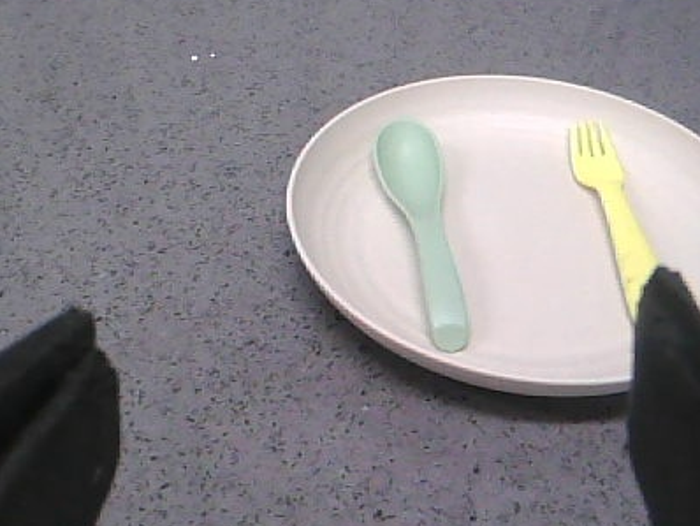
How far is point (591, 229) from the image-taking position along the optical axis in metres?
0.42

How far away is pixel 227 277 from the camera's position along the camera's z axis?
0.41m

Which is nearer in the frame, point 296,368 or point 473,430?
point 473,430

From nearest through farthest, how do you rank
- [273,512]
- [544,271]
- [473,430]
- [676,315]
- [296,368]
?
[676,315], [273,512], [473,430], [296,368], [544,271]

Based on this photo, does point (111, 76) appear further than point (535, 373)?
Yes

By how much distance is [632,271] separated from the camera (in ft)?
1.27

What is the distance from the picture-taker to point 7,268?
40.8 cm

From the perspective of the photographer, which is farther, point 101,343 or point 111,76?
point 111,76

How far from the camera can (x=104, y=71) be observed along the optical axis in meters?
0.54

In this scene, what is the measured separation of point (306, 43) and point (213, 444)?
321mm

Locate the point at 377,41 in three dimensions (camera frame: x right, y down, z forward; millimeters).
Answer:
(18, -151, 577)

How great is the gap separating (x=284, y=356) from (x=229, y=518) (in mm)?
76

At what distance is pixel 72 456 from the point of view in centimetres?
9.2

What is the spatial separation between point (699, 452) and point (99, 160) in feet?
1.39

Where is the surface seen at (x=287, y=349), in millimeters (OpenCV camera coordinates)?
(-26, 36, 372)

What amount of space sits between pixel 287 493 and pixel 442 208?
16.6 cm

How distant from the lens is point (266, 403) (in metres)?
0.35

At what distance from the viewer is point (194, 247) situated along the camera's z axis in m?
0.42

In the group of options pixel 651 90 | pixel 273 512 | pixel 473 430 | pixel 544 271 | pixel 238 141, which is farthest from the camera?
pixel 651 90

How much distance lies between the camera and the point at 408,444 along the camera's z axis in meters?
0.34

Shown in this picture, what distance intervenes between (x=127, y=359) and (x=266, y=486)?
0.09 metres

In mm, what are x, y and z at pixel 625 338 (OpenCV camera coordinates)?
(118, 32, 371)

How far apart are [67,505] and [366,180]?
1.188ft
